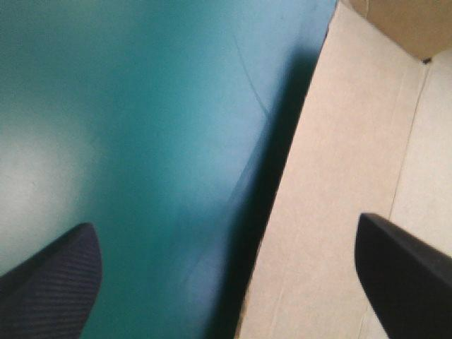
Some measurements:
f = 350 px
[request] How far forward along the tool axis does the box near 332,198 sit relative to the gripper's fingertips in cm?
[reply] 11.6 centimetres
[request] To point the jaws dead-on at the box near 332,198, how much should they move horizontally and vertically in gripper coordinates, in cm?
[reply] 7.6 centimetres to the right / 4.6 centimetres down
